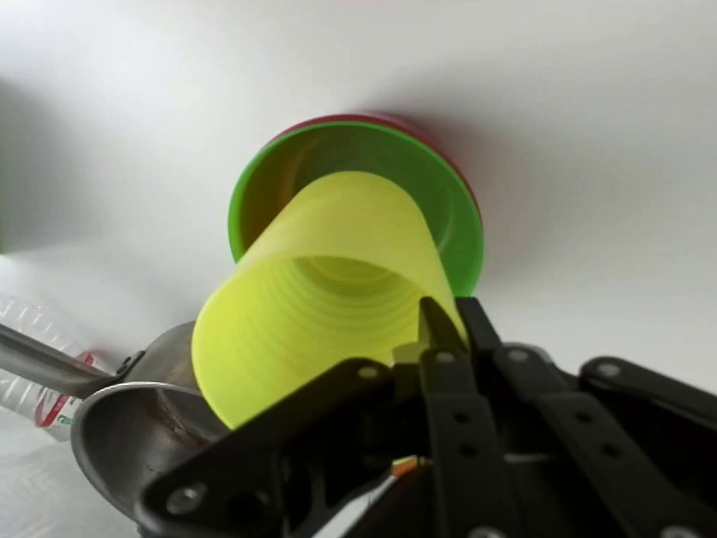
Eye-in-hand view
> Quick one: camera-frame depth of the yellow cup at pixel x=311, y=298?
Approx. 0.225 metres.
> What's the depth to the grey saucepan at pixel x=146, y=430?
Approx. 0.385 metres.
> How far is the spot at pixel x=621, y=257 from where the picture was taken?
Approx. 0.287 metres.
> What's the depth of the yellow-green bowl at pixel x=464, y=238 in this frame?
Approx. 0.264 metres.
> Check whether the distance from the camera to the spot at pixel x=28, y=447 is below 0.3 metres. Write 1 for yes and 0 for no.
0
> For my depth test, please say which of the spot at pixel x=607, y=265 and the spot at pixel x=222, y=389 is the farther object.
The spot at pixel x=607, y=265.
